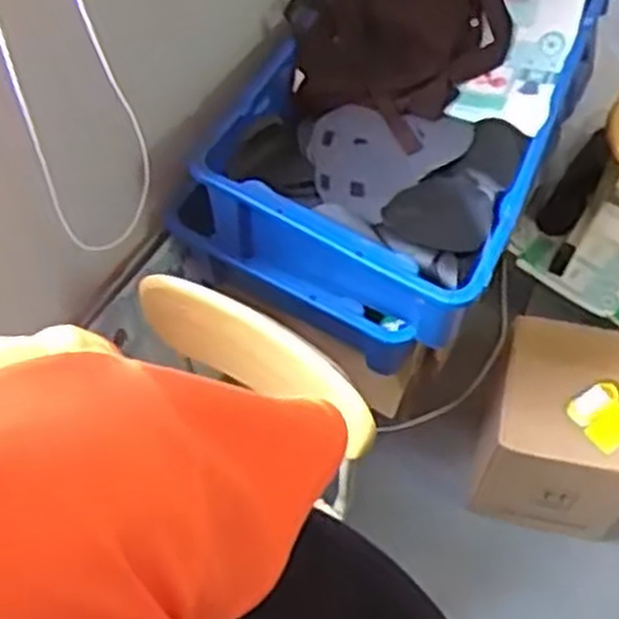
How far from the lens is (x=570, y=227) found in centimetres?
169.2

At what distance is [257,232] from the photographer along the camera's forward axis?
1203mm

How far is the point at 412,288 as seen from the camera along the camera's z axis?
1.135m

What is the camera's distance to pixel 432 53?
137.9 centimetres

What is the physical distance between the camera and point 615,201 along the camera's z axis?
174.8 centimetres

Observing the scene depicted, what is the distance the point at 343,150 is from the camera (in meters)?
1.266

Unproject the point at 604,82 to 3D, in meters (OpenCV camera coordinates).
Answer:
(0.548, -0.422, 1.654)

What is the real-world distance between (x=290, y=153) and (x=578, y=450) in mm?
634

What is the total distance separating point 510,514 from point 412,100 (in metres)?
0.797

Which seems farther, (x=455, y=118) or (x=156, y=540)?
(x=455, y=118)

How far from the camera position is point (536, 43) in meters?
1.363

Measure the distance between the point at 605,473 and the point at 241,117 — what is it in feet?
2.549

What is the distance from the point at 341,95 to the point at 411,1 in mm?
219

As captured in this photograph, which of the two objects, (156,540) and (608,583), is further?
(608,583)

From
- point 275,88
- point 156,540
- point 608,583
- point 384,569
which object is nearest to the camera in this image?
point 156,540

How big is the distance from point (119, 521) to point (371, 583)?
0.326 m

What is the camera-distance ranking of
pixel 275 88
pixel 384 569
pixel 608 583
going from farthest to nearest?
pixel 608 583 > pixel 275 88 > pixel 384 569

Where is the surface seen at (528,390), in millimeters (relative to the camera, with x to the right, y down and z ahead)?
(348, 129, 1410)

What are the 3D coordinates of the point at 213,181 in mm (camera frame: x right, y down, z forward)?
(-125, -167, 1163)

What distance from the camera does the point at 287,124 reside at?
132.3 cm

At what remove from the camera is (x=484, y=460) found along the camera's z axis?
1.447 meters

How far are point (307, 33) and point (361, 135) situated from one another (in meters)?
0.219

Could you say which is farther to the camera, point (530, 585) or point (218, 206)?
point (530, 585)
